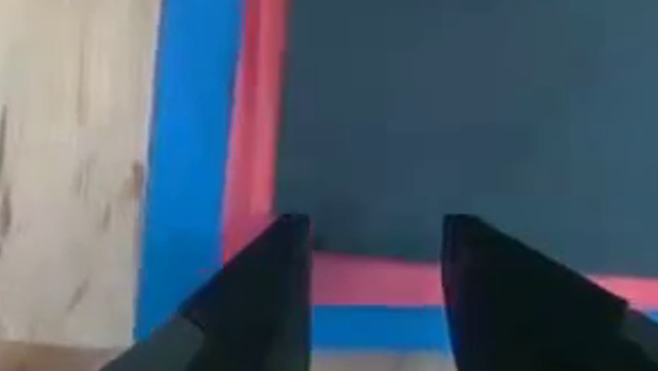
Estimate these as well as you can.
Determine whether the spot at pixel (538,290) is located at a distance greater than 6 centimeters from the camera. Yep.
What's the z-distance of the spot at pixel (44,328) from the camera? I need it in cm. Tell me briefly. Somewhere near 10.9 centimeters.
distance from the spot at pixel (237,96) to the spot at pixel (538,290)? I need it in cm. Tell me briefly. approx 5.8 centimeters
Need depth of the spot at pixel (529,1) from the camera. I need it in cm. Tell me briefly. It's about 13.1 centimeters away.
